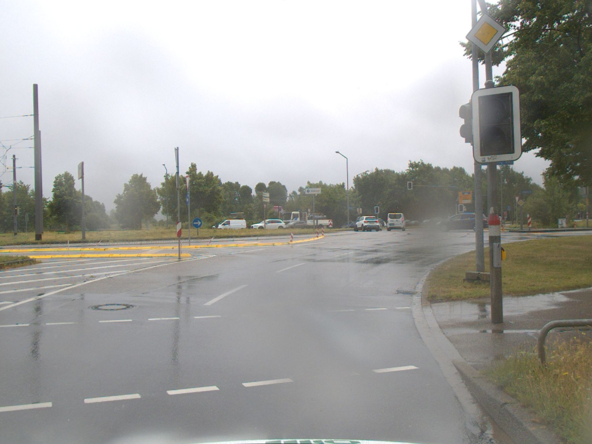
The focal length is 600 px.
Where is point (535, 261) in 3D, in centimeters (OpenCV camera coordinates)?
(718, 114, 1812)

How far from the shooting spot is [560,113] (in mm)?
16908

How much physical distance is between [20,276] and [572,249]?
19758 millimetres

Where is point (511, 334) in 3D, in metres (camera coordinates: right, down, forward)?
(2.77, 1.37, 7.75)

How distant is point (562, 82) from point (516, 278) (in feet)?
23.9

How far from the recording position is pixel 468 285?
1227cm

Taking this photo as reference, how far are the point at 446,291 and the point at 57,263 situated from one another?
41.9ft

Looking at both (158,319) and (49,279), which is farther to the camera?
(49,279)

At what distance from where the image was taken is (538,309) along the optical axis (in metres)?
9.55

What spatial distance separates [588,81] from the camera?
14915 millimetres

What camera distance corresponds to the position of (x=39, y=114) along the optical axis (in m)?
34.0

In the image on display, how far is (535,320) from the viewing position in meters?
8.63

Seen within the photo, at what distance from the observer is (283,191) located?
45761 millimetres

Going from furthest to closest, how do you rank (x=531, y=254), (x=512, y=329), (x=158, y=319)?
(x=531, y=254) → (x=158, y=319) → (x=512, y=329)

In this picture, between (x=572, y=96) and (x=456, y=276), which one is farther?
(x=572, y=96)

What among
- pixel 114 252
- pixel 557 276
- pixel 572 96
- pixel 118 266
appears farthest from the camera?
pixel 114 252

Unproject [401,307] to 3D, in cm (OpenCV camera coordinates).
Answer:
(180, 139, 1026)

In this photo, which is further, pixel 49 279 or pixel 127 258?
pixel 127 258

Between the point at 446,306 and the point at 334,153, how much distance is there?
3541cm

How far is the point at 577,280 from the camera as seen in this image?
42.0ft

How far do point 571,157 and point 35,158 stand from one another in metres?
27.7

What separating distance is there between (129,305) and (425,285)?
19.4ft

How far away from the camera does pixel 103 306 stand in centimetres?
980
